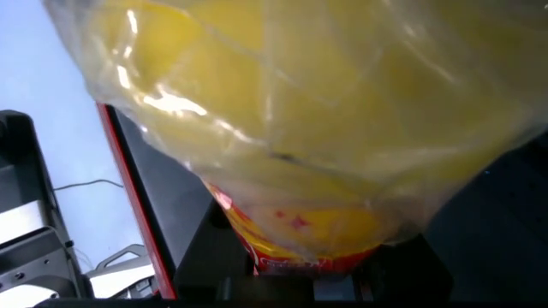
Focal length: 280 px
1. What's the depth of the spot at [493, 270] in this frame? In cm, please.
approximately 25.0 cm
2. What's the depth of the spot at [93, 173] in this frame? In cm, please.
approximately 129.8 cm
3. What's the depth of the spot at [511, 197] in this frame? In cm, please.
approximately 25.8 cm
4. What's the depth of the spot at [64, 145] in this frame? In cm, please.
approximately 127.5 cm
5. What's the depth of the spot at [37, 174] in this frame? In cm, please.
approximately 45.1 cm
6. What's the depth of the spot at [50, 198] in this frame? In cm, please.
approximately 44.2 cm
